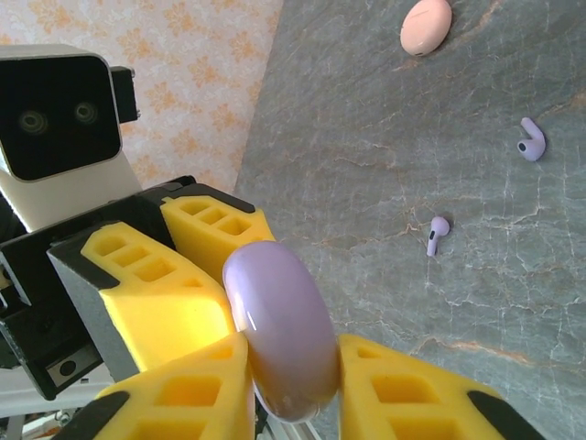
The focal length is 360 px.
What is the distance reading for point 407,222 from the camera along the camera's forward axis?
1.053ft

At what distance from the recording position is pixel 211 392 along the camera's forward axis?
0.068 metres

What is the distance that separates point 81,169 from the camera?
0.460 ft

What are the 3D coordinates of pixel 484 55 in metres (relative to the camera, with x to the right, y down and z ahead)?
(0.150, -0.128, 0.282)

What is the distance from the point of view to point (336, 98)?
450 millimetres

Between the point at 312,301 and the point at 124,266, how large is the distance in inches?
2.59

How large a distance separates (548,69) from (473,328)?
185 millimetres

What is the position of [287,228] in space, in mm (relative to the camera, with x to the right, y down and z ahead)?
(-14, 16, 504)

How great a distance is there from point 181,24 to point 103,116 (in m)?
0.619

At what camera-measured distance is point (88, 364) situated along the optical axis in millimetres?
150

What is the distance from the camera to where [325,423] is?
369mm

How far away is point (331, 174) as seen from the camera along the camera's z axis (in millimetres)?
433

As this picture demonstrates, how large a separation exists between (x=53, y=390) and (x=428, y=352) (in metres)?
0.249

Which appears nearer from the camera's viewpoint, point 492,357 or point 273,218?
point 492,357

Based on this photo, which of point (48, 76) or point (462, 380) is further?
point (48, 76)

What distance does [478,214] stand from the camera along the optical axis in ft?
0.872

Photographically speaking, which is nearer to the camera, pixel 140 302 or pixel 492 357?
pixel 140 302

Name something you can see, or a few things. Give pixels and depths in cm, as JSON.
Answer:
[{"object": "salmon-pink case", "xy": [426, 25], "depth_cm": 31.3}]
